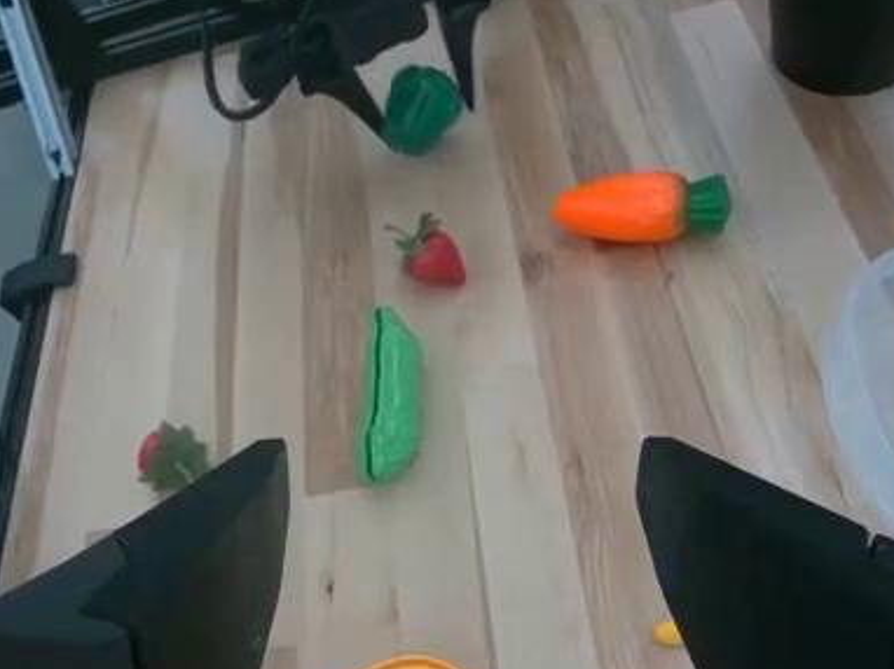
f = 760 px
Edge to edge, the carrot spans 1.4 inches.
The true length of the carrot, not its pixel size, is 3.5 inches.
